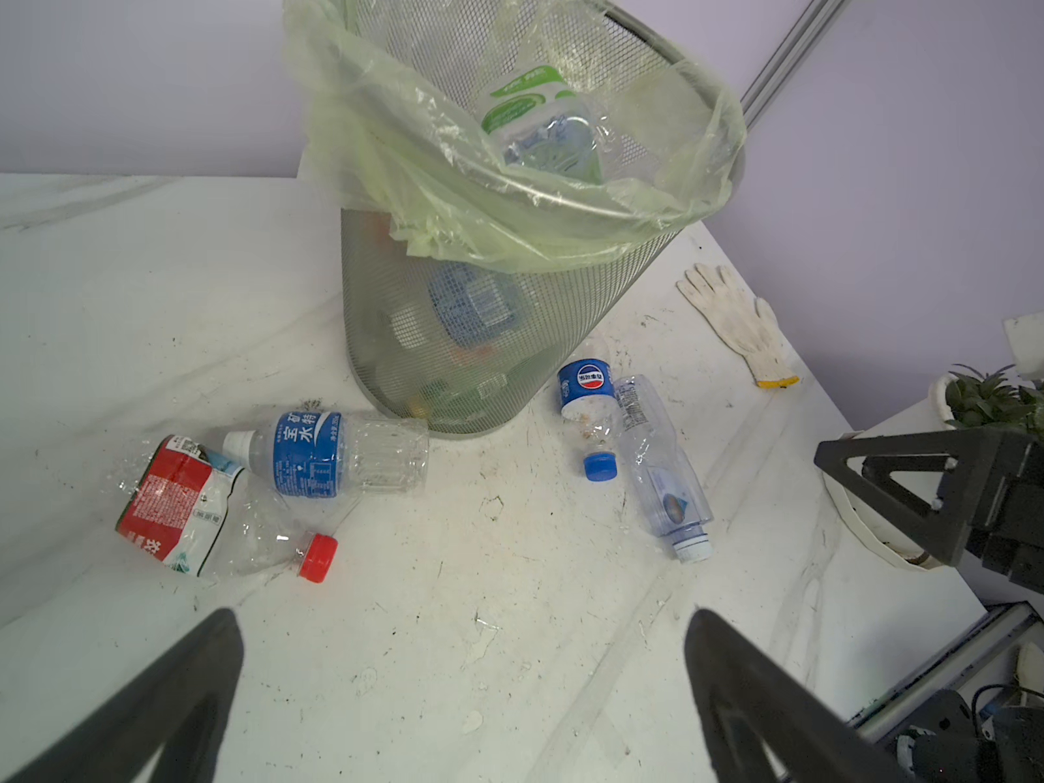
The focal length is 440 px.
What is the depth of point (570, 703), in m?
0.354
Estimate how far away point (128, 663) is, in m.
0.296
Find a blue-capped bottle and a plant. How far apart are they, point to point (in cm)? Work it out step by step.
Blue-capped bottle: pixel (585, 387), depth ≈ 45.2 cm
Plant: pixel (985, 400), depth ≈ 44.6 cm
Offset in the image plane ≈ 40.5 cm
Depth offset = 45.2 - 44.6 = 0.6 cm
Distance = √(offset in the image plane² + depth offset²) = √(40.5² + 0.6²) = 40.5 cm
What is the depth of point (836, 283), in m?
0.668
